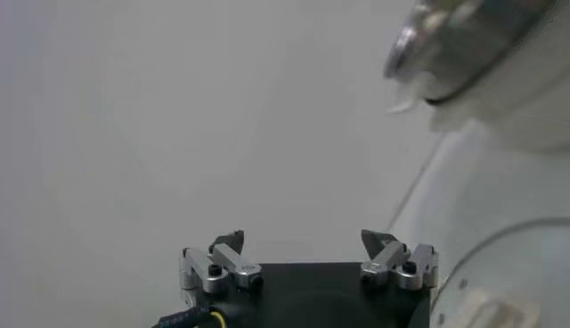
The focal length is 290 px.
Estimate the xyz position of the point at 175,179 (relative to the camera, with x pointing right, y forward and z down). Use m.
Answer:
(-0.268, 0.699, 0.031)

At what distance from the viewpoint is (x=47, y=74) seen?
0.685 metres

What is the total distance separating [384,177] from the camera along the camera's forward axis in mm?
683

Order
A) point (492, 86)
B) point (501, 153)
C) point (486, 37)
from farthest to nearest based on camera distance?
point (501, 153) → point (492, 86) → point (486, 37)

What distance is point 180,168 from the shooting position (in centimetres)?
69.6

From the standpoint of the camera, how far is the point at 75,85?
685mm

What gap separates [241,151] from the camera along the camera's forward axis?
688mm

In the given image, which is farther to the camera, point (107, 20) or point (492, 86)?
point (107, 20)

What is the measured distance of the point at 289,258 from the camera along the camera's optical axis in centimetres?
70.6

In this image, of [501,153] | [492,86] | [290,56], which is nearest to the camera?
[492,86]

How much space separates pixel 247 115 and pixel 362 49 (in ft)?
0.989

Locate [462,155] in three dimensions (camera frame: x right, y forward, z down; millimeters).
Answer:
(330, 548, -21)

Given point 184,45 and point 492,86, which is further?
point 184,45

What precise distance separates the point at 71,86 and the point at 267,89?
466 mm

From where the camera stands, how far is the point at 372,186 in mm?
685

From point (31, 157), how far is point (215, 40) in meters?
0.529

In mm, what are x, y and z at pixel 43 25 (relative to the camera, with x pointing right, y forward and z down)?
(-570, 675, -328)

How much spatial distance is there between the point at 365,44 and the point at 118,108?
1.944 feet

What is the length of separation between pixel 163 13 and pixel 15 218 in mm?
620

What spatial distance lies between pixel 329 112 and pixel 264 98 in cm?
15.3

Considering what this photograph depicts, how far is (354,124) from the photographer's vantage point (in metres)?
0.675

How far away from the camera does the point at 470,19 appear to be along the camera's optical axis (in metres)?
0.256

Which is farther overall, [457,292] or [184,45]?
[184,45]
